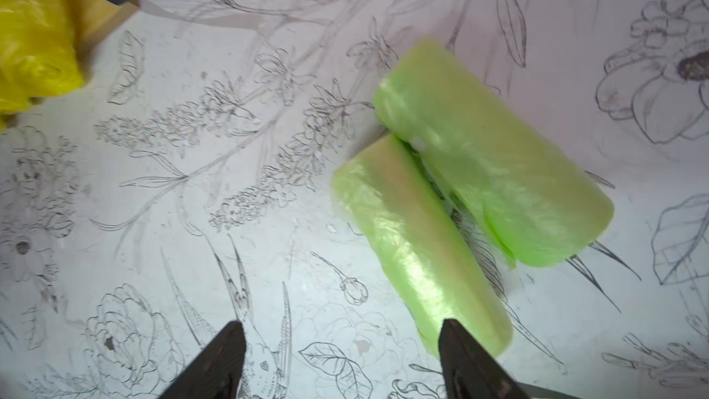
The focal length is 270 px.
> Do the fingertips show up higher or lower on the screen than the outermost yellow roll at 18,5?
Lower
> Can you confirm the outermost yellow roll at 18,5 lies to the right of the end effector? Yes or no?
No
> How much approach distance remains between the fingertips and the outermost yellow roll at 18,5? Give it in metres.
0.181 metres
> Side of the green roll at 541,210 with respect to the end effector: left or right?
Right
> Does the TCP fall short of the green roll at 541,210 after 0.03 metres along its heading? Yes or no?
Yes
